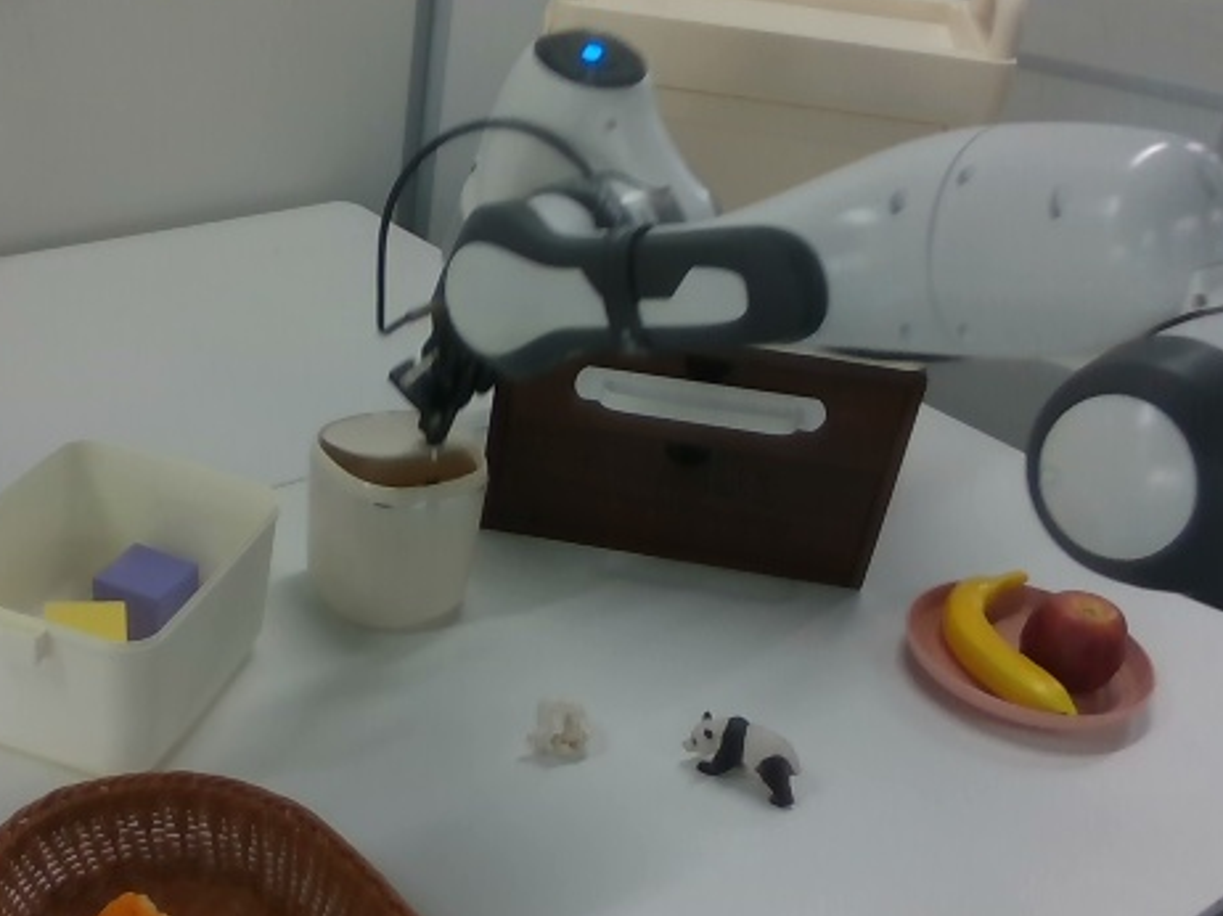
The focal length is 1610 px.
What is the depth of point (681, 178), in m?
0.95
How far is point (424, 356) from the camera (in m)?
1.14
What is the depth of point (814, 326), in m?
0.79
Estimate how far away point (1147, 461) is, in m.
0.62
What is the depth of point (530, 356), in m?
0.92
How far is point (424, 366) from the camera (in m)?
1.14
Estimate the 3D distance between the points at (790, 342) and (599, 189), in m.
0.19
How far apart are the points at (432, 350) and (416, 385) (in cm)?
2.7
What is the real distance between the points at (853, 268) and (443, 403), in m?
0.46
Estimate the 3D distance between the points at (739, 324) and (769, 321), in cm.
1.6
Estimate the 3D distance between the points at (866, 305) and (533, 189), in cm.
27.7
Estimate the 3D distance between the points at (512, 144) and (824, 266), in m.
0.27
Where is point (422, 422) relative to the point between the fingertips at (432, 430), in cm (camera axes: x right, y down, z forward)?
-0.9, -0.4, -2.1
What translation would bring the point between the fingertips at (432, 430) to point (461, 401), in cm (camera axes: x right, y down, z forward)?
2.0, -1.8, -4.1
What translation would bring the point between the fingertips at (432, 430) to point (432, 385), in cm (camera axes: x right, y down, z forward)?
-0.1, -2.9, -4.6
